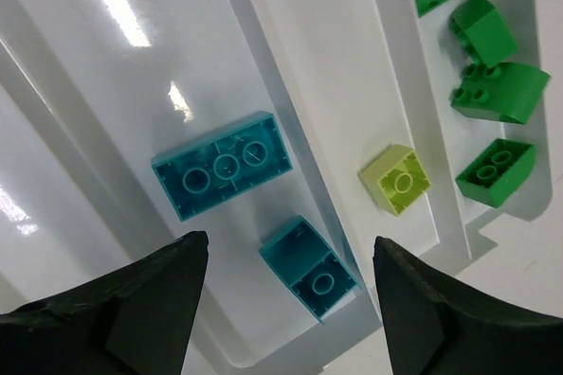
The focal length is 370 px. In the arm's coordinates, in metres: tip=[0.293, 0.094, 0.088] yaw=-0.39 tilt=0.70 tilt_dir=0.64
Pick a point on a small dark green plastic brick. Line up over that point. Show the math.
Small dark green plastic brick: at (502, 169)
Where the gripper would land: (240, 194)
Offset right in the image ≈ 0.184 m
Offset up in the image ≈ 0.007 m
Image right, in the arm's axes = (cos(yaw), sin(yaw)) = (cos(-0.39), sin(-0.39)) = (0.925, -0.380)
Image up, in the arm's axes = (-sin(yaw), cos(yaw)) = (0.380, 0.925)
Move = offset right × image right + offset up × image up = 0.184 × (0.925, -0.380) + 0.007 × (0.380, 0.925) = (0.173, -0.063) m
Goal = tip + move = (0.293, 0.094) + (0.173, -0.063) = (0.466, 0.031) m
Length of the move = √(0.173² + (-0.063)²) = 0.184 m
Already lined up (within 0.02 m)? 0.184 ≥ 0.02, so no
